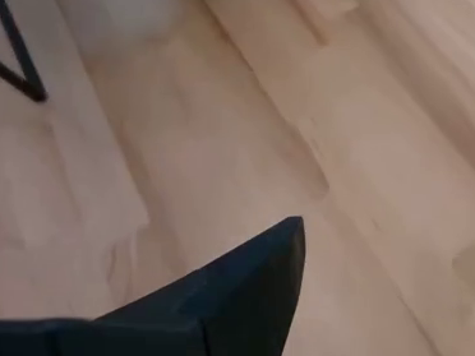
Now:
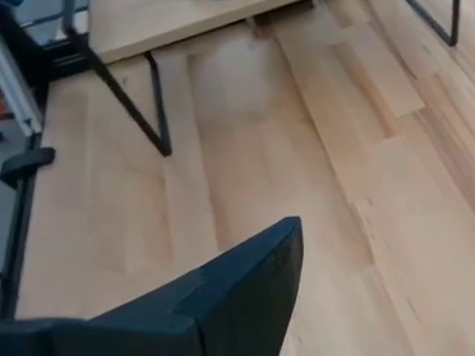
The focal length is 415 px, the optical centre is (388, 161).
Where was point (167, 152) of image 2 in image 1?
[41, 96]
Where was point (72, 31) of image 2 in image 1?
out of view
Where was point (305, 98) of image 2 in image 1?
[214, 8]
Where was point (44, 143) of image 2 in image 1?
out of view
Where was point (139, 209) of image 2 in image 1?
[25, 169]
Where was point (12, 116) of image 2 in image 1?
out of view
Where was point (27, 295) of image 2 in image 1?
out of view
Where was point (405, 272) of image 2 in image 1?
[365, 193]
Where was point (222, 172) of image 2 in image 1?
[126, 110]
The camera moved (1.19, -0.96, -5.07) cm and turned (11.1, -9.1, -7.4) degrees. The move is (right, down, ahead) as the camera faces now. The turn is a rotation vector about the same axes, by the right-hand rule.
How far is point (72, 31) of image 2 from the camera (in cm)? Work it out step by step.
Match in image 1: out of view, so can't triangulate
Depth by eye ≈ 36.8 cm
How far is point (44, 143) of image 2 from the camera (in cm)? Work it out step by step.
Match in image 1: out of view, so can't triangulate
Depth by eye ≈ 53.5 cm
